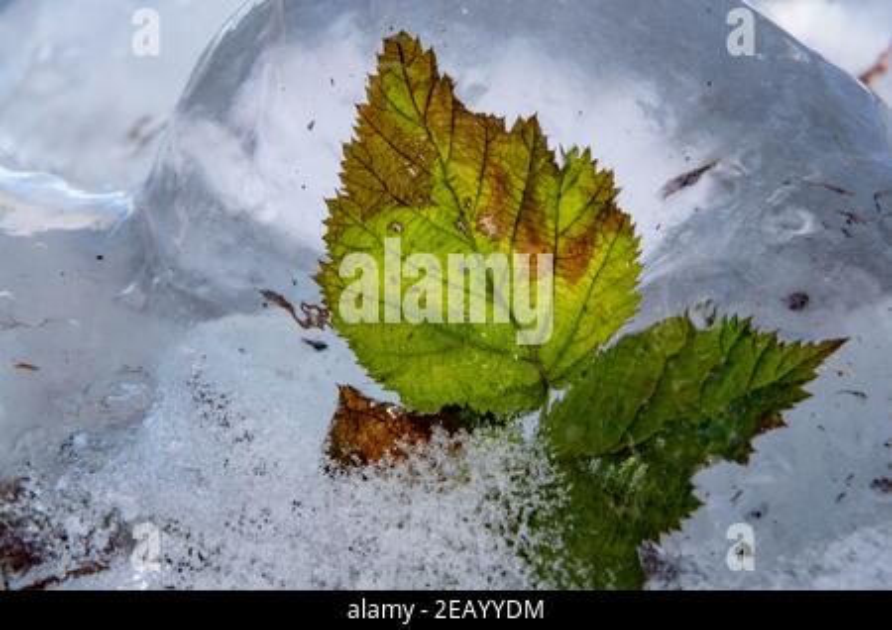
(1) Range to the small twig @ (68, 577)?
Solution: 0.305 meters
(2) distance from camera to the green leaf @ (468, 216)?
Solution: 0.308 meters
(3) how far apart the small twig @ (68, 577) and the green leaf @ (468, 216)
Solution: 0.103 meters
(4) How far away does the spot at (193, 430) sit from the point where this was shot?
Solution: 0.335 meters
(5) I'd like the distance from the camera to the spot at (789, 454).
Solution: 0.308 meters
